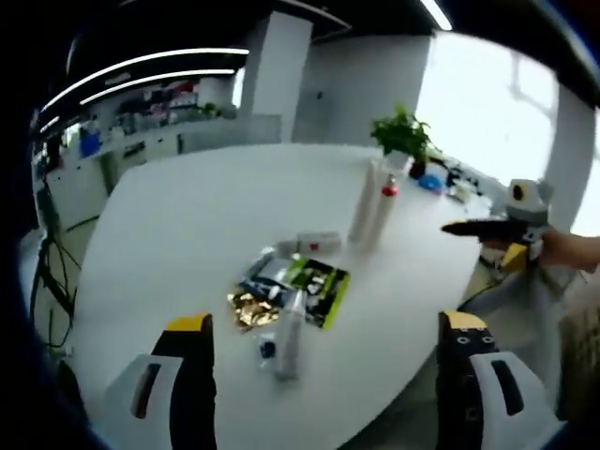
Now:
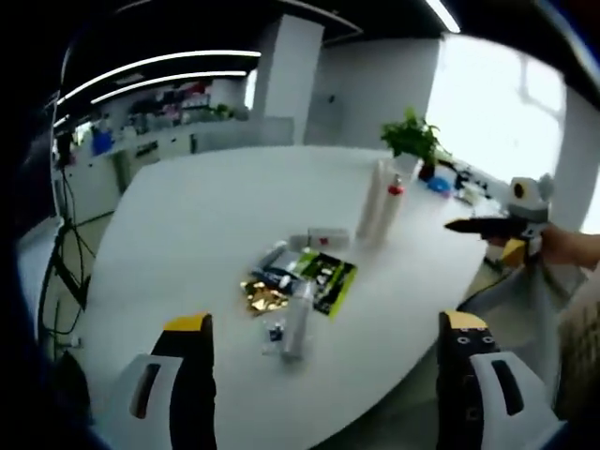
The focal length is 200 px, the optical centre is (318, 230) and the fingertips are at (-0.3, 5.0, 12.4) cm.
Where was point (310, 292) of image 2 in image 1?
[301, 304]
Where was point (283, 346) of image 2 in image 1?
[276, 364]
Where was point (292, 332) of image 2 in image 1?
[284, 350]
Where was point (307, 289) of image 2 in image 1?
[296, 301]
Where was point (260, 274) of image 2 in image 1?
[247, 284]
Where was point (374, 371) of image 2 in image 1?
[373, 383]
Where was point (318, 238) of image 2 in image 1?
[308, 244]
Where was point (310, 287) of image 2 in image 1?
[301, 298]
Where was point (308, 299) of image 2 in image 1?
[300, 313]
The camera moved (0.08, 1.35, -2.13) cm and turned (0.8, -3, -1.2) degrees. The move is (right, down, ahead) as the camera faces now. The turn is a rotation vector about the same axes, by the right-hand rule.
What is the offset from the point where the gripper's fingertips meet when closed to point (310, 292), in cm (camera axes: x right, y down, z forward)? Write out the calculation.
In image 1: (301, 304)
Lens distortion: too large to triangulate
Depth ≈ 26.5 cm
Right of the camera ≈ -1.1 cm
Down from the camera ≈ 8.4 cm
From the fingertips = (right, down, depth) - fingertips = (-1.1, 8.4, 26.5) - (-0.3, 5.0, 12.4) = (-0.8, 3.4, 14.1) cm
If I closed now, would that point be between the fingertips? no
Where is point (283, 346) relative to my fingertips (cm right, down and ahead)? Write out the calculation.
In image 1: (276, 364)
Lens distortion: too large to triangulate
Depth ≈ 19.0 cm
Right of the camera ≈ -3.9 cm
Down from the camera ≈ 12.7 cm
From the fingertips = (right, down, depth) - fingertips = (-3.9, 12.7, 19.0) - (-0.3, 5.0, 12.4) = (-3.6, 7.7, 6.6) cm
If I closed now, would that point be between the fingertips? no
